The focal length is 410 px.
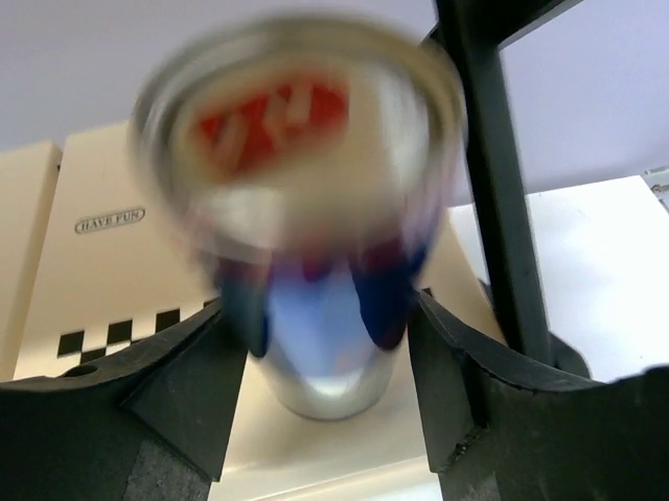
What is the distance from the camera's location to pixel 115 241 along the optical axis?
0.232 m

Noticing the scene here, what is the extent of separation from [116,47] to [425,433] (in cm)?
35.1

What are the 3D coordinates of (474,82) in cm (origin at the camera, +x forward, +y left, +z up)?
(14.0, -4.5, 5.7)

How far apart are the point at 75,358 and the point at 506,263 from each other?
0.200 m

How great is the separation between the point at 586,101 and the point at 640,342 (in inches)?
9.34

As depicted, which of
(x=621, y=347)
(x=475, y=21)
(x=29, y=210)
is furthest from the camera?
(x=621, y=347)

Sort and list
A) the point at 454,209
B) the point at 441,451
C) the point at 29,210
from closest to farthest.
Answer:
the point at 441,451, the point at 29,210, the point at 454,209

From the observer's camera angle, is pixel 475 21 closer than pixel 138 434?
No

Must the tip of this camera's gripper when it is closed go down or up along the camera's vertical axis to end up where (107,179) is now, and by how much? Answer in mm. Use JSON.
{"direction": "up", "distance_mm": 63}

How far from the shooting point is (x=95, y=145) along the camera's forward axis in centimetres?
27.9

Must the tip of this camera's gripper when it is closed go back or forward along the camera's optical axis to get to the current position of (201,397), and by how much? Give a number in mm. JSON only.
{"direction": "back", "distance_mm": 53}

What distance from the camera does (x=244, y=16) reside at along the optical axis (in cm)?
30.5

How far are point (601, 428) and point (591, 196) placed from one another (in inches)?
20.53

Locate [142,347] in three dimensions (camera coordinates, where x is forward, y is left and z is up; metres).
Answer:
(0.092, 0.045, -0.022)

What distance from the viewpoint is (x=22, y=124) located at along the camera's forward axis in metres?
0.353

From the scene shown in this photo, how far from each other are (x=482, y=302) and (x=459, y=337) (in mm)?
94

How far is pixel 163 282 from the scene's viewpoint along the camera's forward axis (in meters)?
0.212

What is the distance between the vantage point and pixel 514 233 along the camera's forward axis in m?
0.152

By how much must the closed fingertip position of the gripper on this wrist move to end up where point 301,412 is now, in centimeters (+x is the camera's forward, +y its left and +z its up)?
(1.4, 1.1, -4.7)

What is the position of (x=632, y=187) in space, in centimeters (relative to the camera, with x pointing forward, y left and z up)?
(47.8, -34.2, 7.2)

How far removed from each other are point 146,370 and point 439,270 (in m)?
0.143

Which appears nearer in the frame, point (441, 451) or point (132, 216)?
point (441, 451)

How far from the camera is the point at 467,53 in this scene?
5.40 inches

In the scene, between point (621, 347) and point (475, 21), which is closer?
point (475, 21)

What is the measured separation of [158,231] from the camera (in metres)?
0.232

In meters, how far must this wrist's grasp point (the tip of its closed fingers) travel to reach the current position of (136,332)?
0.110

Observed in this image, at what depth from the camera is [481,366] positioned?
0.255 ft
